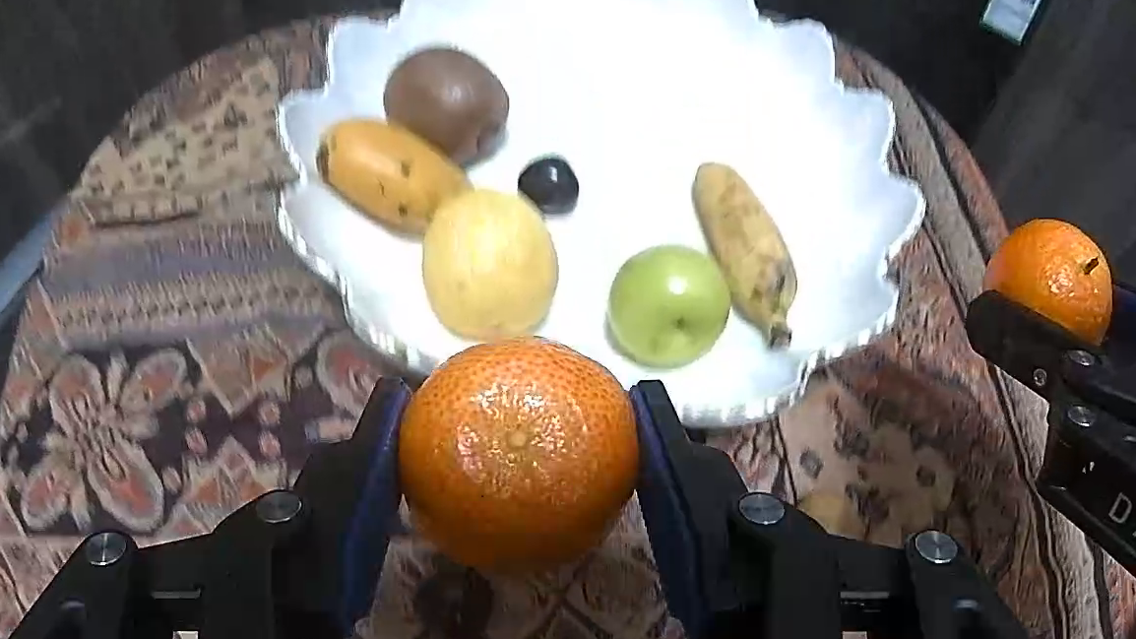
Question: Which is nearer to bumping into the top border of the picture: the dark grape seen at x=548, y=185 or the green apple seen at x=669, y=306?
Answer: the dark grape

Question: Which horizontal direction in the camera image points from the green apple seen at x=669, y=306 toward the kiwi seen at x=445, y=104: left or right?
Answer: left

